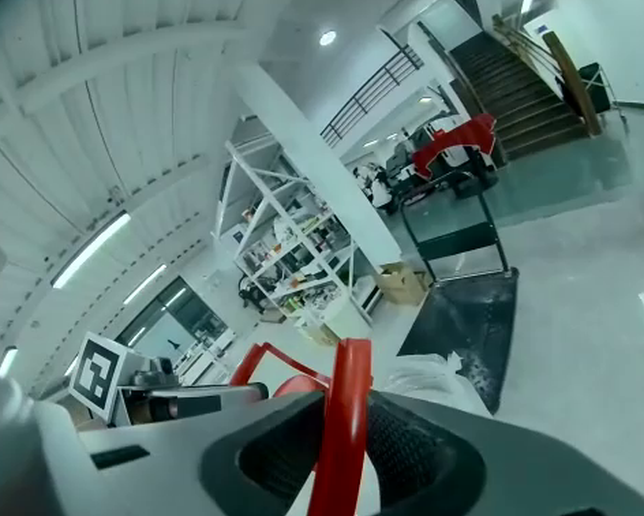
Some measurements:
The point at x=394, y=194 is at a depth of 399.4 cm.
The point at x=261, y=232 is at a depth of 280.0 cm.
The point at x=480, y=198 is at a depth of 85.9 cm.
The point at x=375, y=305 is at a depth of 203.5 cm.
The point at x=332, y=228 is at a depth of 655.7 cm.
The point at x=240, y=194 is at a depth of 229.8 cm.
